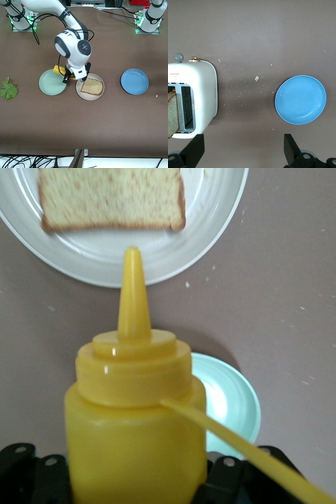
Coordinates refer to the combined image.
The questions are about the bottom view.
Q1. distance pixel [253, 259] and the beige plate @ [198, 227]
A1. 2.6 in

Q2. Determine whether the bottle @ [131, 427] is located at a distance greater than 6.9 in from the camera.
A2. no

Q3. depth from camera for the beige plate @ [198, 227]
A3. 9.3 in

Q4. Estimate the distance between the camera and pixel [19, 321].
A4. 10.6 in

Q5. Tell me the distance from the viewpoint to pixel [129, 246].
A5. 9.6 in

Q6. Of pixel [253, 259] and the toast @ [112, 196], is the latter farther from the camera?
A6. no

Q7. I need the actual distance from the bottle @ [131, 427] to the toast @ [112, 196], not the on-screen one.
A7. 7.6 in

